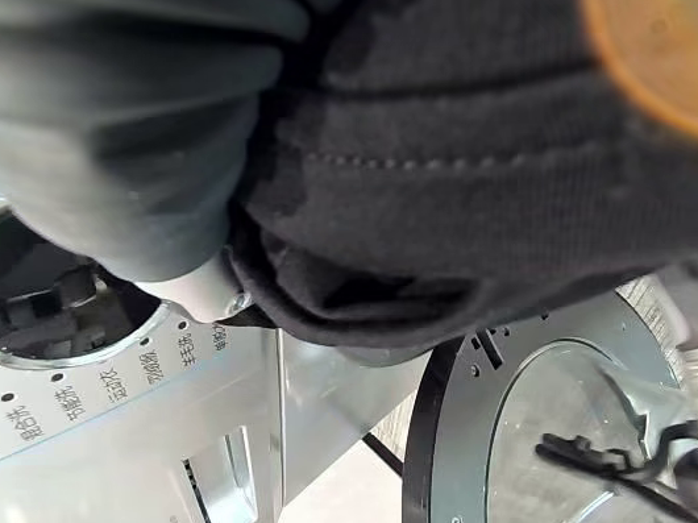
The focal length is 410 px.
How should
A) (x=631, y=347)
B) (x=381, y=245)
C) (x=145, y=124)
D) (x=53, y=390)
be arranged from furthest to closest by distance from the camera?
(x=631, y=347) → (x=53, y=390) → (x=381, y=245) → (x=145, y=124)

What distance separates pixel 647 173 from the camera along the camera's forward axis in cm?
8.2

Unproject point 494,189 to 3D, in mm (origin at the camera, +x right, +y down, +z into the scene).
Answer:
(29, -14, 87)

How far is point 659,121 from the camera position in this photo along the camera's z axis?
3.03 inches

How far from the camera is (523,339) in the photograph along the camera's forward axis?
365mm

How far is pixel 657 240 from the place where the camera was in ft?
0.29

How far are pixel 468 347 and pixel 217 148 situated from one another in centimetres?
29.3

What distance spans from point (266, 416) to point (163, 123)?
266mm

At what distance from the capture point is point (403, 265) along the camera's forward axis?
0.280ft

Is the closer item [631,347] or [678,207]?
[678,207]

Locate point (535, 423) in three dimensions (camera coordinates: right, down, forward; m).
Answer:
(0.160, 0.140, 0.359)

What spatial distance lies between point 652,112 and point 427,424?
279mm

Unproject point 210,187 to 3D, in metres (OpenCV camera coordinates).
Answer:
(-0.026, -0.014, 0.077)

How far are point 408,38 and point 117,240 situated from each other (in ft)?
0.20

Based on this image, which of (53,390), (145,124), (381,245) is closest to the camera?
(145,124)

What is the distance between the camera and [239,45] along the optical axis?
0.211 feet

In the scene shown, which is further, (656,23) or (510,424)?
(510,424)

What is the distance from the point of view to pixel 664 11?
0.231 feet

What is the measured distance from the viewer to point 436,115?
3.20 inches

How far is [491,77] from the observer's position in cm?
6.6

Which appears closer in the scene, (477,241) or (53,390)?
(477,241)

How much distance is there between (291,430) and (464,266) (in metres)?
0.29

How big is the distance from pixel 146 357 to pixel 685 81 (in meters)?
0.20
